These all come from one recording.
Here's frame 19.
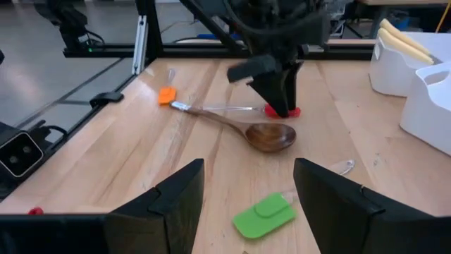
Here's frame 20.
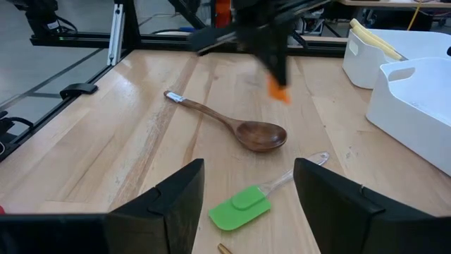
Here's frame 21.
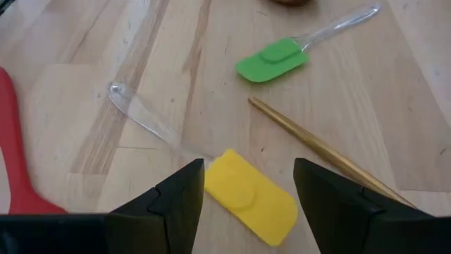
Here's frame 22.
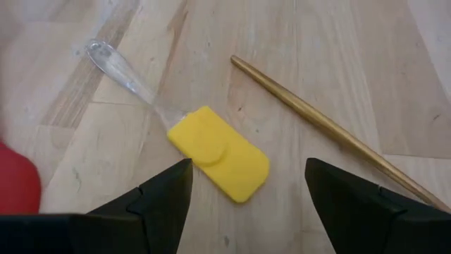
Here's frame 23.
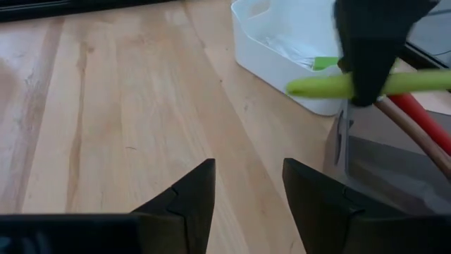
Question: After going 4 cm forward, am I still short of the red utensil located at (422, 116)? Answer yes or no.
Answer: yes

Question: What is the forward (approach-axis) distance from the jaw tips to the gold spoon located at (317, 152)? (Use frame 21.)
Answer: Estimated 4.1 cm.

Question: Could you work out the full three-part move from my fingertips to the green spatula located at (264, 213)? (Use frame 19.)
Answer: 2.7 cm to the right, 10.1 cm down and 8.5 cm forward to reach the green spatula located at (264, 213).

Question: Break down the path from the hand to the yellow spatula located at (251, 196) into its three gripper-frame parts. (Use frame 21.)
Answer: It needs 0.4 cm to the right, 2.9 cm down and 1.7 cm forward.

